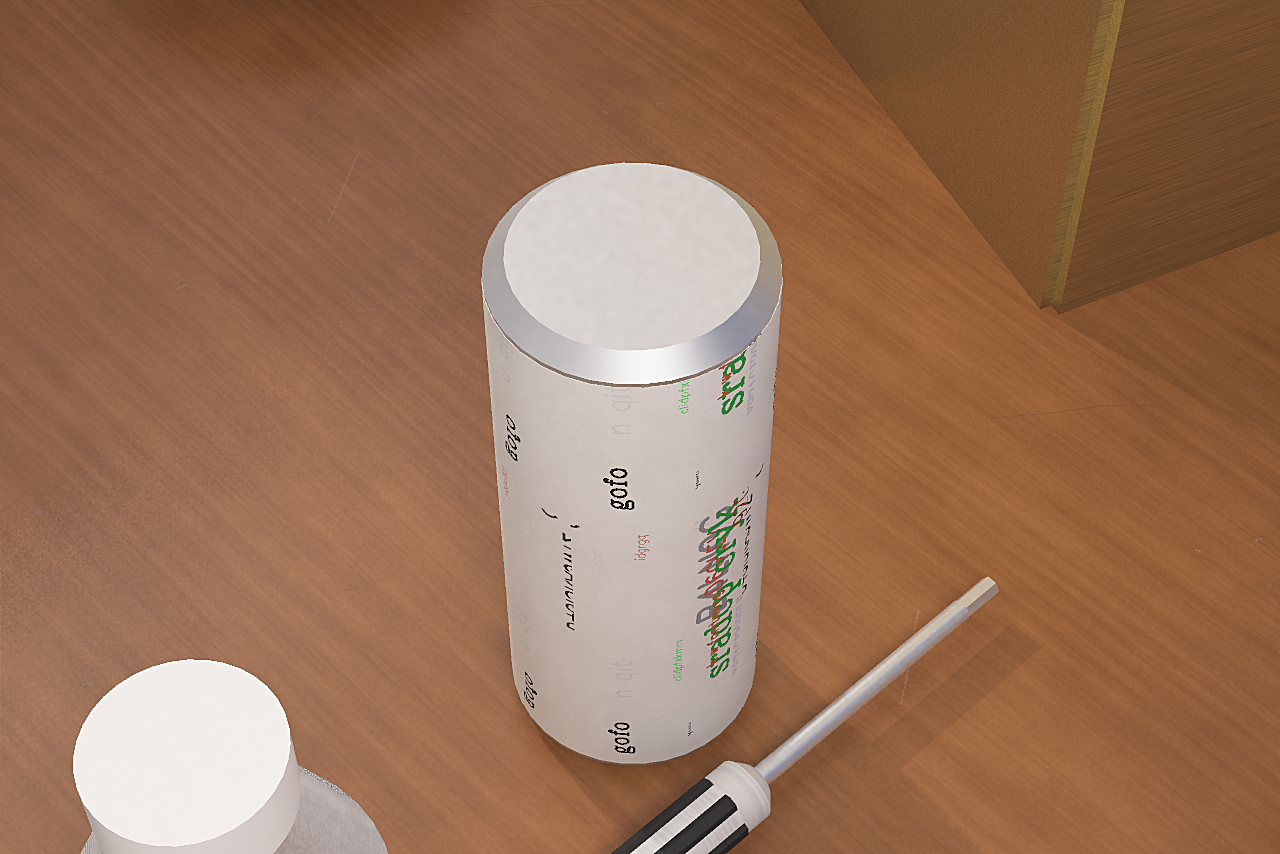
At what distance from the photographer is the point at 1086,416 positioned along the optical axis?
1.817 ft

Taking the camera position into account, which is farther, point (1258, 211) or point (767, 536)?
point (1258, 211)

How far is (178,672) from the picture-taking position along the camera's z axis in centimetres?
32.9

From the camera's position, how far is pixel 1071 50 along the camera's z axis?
20.35 inches

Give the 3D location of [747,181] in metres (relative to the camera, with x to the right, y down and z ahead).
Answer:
(0.028, -0.064, 0.603)

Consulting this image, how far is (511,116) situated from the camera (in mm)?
619

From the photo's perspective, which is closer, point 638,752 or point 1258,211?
point 638,752

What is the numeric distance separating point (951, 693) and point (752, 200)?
15.5cm

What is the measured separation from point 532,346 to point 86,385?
20.2 centimetres

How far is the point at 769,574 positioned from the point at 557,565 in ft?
0.319

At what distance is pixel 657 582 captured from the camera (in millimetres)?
437

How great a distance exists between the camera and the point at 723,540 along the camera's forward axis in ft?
1.432

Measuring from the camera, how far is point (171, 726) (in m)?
0.324

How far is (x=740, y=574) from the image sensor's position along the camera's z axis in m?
0.452

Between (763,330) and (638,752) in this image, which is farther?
(638,752)

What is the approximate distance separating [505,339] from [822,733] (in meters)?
0.135

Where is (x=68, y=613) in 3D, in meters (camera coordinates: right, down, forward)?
(-0.128, 0.042, 0.518)
